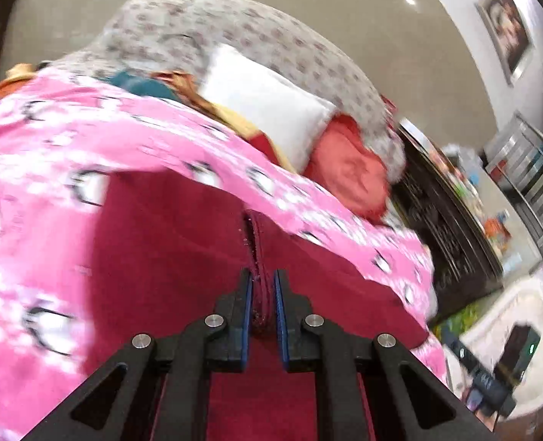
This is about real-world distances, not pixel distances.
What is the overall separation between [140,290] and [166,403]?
0.115 m

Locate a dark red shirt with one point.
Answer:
(173,245)

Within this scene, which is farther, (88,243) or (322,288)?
(322,288)

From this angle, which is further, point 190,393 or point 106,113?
point 106,113

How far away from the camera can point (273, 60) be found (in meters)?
0.617

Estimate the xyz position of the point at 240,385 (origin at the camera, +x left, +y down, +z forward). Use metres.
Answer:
(0.021, 0.118, 0.137)

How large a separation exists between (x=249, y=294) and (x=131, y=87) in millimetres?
514

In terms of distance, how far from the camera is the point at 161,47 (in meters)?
0.487

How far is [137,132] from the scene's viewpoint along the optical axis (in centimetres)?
21.9

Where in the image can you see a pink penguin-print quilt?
[28, 168]

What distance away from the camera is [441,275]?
87.1 cm

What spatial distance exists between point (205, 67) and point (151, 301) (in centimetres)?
66.3

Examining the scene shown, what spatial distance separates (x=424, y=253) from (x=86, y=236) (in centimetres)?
84.9

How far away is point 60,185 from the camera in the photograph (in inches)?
5.55

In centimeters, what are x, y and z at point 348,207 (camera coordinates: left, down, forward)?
(-26.2, -4.5, 77.2)

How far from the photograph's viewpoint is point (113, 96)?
0.287 meters

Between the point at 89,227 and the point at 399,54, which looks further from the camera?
the point at 399,54

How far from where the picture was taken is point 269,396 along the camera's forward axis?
141 mm

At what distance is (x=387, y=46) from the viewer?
820 millimetres
